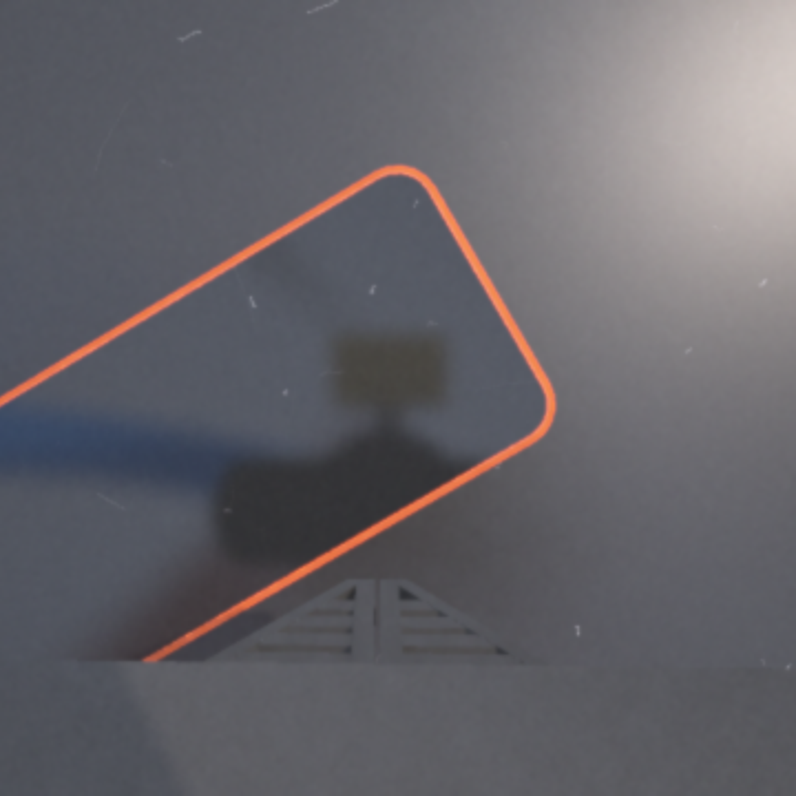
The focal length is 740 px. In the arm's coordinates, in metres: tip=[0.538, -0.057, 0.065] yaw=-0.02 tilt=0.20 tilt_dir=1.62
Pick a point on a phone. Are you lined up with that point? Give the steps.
Phone: at (226, 436)
Going straight down, the gripper lands at: (380, 533)
Offset right in the picture: about -0.035 m
Offset up in the picture: about 0.023 m
Picture right, in the arm's axes = (cos(yaw), sin(yaw)) = (cos(-0.02), sin(-0.02)) = (1.000, -0.020)
Picture up, in the arm's axes = (-sin(yaw), cos(yaw)) = (0.020, 1.000)
Move = offset right * picture right + offset up * picture up = -0.035 * (1.000, -0.020) + 0.023 * (0.020, 1.000) = (-0.035, 0.024) m
Target = tip + move = (0.538, -0.057) + (-0.035, 0.024) = (0.503, -0.033) m
Distance to move = sqrt((-0.035)^2 + 0.024^2) = 0.042 m
Lined up (within 0.02 m)? 0.042 >= 0.02, so no
